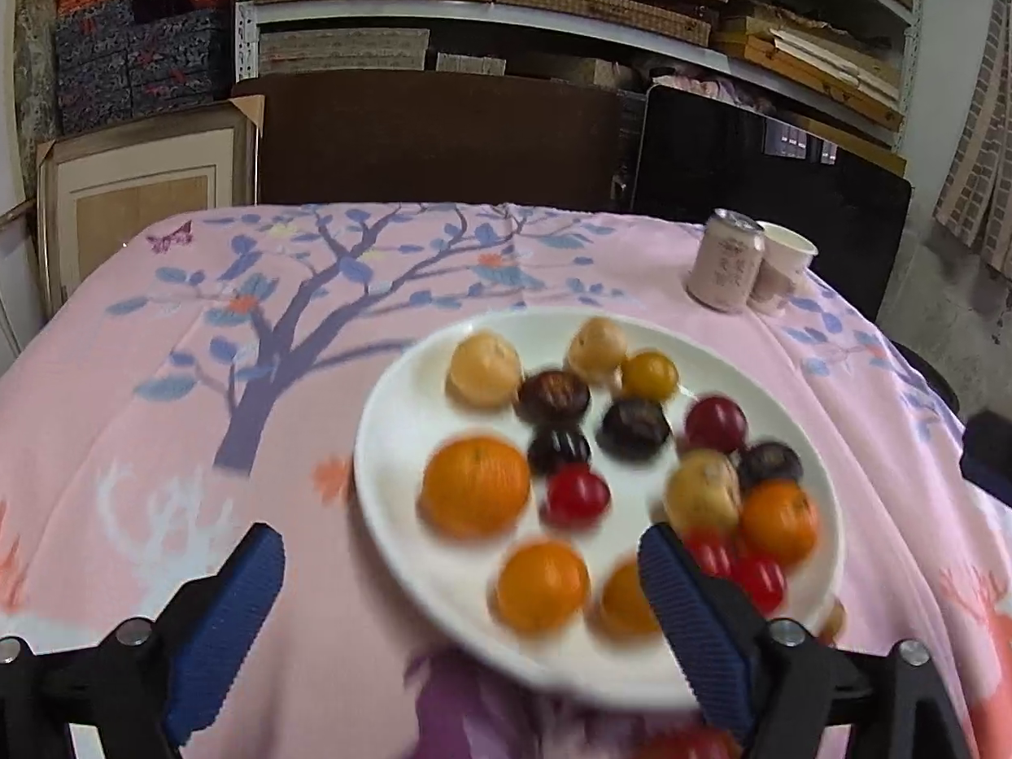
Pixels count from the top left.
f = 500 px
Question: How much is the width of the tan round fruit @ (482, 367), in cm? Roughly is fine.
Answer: The tan round fruit @ (482, 367): about 4 cm.

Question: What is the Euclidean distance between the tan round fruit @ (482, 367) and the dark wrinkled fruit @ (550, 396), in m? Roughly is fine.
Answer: ~0.04 m

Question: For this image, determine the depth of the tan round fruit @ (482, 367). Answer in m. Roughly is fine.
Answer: I'd estimate 0.27 m.

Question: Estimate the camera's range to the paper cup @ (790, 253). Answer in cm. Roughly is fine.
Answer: Roughly 40 cm from the viewpoint.

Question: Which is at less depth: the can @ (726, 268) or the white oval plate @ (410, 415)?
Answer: The white oval plate, I think.

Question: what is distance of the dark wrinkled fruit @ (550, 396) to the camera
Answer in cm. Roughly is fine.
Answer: It's 27 cm away.

